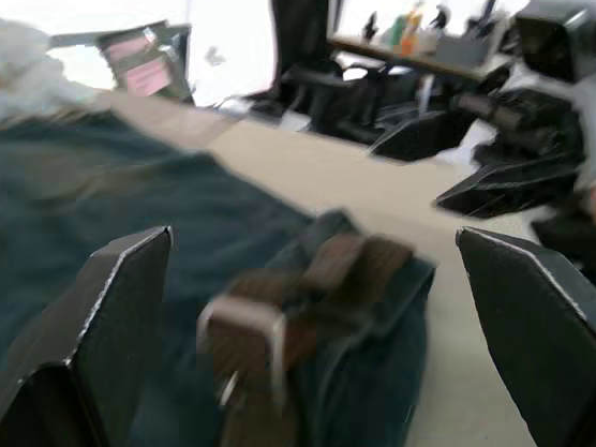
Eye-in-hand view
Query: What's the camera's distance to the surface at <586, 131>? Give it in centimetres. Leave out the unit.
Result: 23.9
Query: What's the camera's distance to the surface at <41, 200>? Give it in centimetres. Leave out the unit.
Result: 35.7
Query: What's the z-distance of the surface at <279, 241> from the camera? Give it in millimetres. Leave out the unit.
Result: 376
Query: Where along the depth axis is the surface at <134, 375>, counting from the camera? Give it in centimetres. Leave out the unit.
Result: 7.5
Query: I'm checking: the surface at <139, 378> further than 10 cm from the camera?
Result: no
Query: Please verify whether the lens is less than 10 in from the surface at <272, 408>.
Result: yes
